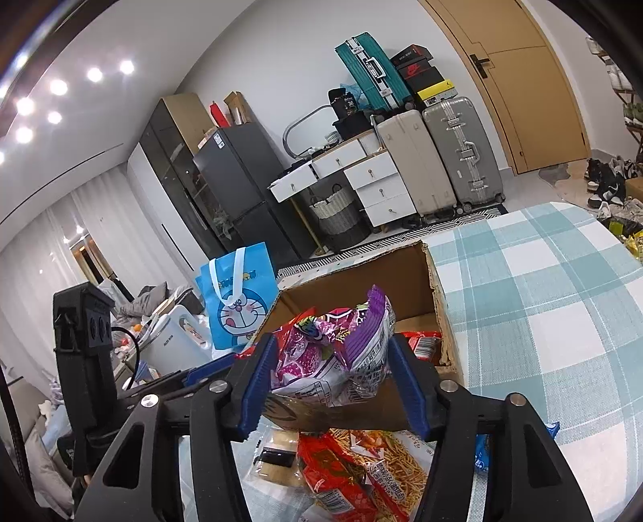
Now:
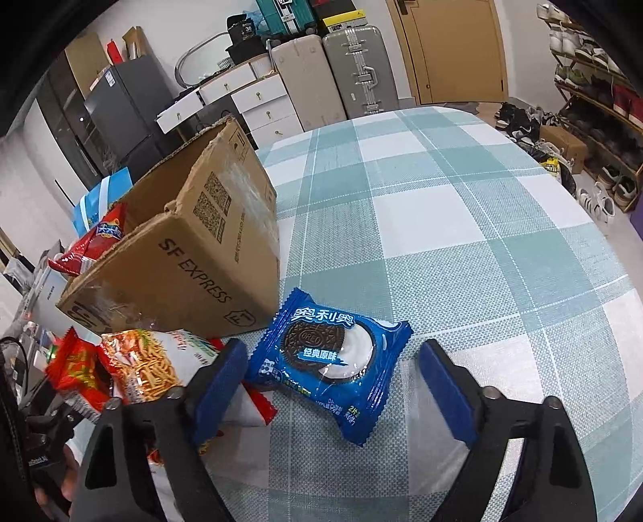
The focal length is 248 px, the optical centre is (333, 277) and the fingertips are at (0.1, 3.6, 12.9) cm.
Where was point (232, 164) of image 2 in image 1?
[442, 296]
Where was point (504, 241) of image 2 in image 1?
[617, 351]
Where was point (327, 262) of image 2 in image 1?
[500, 376]
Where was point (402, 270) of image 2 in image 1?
[553, 382]
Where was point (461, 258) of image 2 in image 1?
[590, 370]
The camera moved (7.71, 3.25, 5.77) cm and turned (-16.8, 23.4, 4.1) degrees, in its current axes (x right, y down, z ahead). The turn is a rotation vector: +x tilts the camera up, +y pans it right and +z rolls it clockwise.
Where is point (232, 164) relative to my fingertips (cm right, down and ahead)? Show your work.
Match in image 1: (442, 296)
Lens distortion: too large to triangulate
Estimated depth ≈ 14.7 cm
Right of the camera ≈ -7.0 cm
Down from the camera ≈ -7.8 cm
From the fingertips = (right, down, depth) - fingertips = (-7.0, -7.8, 14.7) - (0.1, 3.6, 12.9) = (-7.1, -11.4, 1.8) cm
Between the fingers? no
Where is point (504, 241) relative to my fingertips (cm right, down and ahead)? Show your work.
Match in image 1: (617, 351)
Lens distortion: too large to triangulate
Estimated depth ≈ 14.6 cm
Right of the camera ≈ 12.4 cm
Down from the camera ≈ -2.6 cm
From the fingertips = (right, down, depth) - fingertips = (12.4, -2.6, 14.6) - (0.1, 3.6, 12.9) = (12.3, -6.2, 1.7) cm
Between the fingers? no
